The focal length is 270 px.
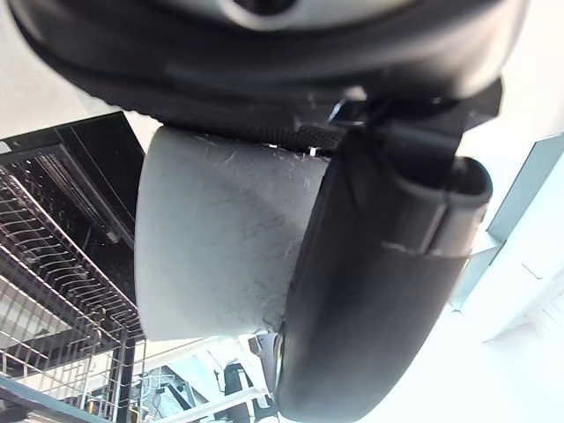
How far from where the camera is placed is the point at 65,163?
1.503 feet

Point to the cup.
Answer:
(219, 247)

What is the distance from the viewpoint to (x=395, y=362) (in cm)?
6.6

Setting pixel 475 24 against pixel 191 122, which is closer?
pixel 475 24

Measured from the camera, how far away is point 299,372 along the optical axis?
0.072 m

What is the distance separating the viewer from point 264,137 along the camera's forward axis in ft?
0.250

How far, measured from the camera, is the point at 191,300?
0.253 ft

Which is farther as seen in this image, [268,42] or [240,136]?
[240,136]

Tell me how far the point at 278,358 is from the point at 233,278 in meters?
0.028

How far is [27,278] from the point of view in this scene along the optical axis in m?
0.566

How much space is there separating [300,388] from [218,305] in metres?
0.033

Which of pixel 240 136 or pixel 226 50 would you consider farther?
pixel 240 136

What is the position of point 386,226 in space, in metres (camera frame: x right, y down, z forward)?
(0.017, 0.001, 0.049)

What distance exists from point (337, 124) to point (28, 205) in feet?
2.150

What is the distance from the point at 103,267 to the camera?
2.006 ft

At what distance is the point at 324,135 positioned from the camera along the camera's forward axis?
0.226 feet

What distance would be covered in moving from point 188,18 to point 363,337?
70 millimetres

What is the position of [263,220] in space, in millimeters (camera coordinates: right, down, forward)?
(-9, 0, 76)
